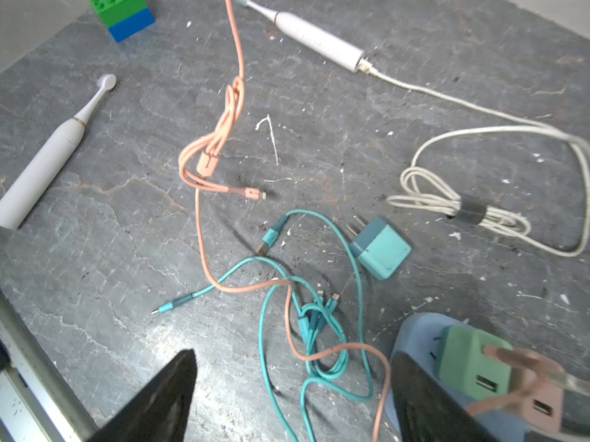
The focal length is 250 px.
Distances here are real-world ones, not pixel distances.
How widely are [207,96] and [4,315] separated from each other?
31.3cm

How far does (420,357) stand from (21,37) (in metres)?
0.696

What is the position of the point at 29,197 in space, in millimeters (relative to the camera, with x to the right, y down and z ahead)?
(-296, -25, 277)

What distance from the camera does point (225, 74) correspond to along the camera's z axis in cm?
33.8

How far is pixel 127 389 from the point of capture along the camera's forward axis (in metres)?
0.230

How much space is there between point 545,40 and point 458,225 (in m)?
0.301

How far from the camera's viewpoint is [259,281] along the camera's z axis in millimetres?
255

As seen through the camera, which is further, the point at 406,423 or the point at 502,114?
the point at 502,114

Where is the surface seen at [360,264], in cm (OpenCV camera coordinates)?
(6.8, 4.2, 25.8)

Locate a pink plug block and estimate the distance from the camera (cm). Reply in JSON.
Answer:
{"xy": [530, 397], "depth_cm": 15.4}

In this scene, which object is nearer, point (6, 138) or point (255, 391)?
point (255, 391)

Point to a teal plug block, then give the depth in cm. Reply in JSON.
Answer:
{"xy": [380, 248], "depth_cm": 23.5}

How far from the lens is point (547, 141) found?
29.5 cm

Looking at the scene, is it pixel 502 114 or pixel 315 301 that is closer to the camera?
pixel 315 301

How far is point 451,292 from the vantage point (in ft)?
0.813

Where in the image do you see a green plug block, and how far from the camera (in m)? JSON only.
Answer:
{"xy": [465, 363], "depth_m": 0.164}

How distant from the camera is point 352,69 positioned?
321 millimetres

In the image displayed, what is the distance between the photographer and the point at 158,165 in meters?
0.299

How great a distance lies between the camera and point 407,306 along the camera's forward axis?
24.5cm

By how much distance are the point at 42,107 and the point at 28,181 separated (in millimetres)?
120
